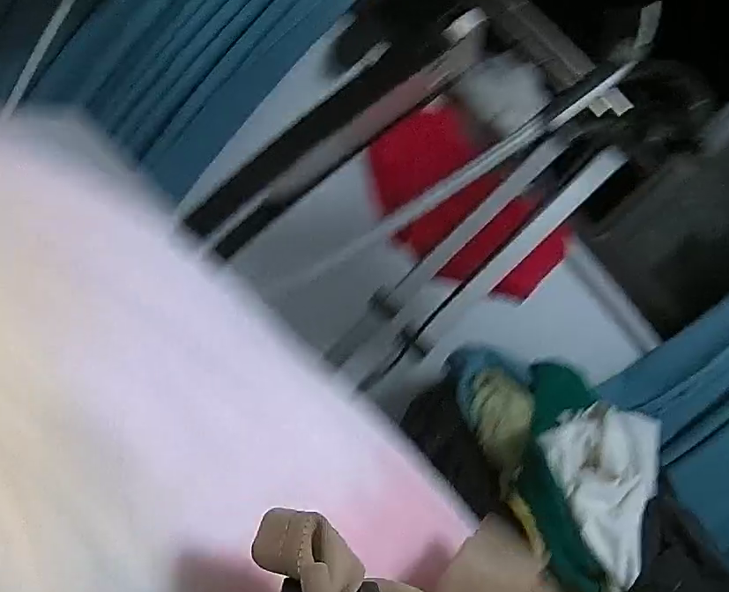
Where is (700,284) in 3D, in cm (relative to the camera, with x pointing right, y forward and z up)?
(85.1, 153.0, 6.7)

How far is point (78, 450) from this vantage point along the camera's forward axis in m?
0.175

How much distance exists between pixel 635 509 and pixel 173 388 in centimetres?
97.8

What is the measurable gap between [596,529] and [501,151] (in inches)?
23.56

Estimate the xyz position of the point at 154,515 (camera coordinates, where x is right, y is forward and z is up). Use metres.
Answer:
(-0.063, 0.181, -0.064)

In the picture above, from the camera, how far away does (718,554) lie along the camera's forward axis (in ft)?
3.450

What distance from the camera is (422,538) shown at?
29.1cm

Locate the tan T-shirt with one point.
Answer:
(303, 552)

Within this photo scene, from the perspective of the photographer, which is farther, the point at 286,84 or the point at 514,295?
the point at 286,84

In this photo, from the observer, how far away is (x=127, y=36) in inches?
54.25

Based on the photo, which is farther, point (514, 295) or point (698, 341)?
point (698, 341)

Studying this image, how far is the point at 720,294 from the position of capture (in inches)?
59.75

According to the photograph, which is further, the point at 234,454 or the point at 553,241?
the point at 553,241

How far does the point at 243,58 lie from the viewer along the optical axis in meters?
1.384

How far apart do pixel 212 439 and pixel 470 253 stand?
2.815 ft

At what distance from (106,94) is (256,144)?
0.377 metres

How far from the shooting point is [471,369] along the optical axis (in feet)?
4.088

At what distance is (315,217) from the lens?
136.9cm
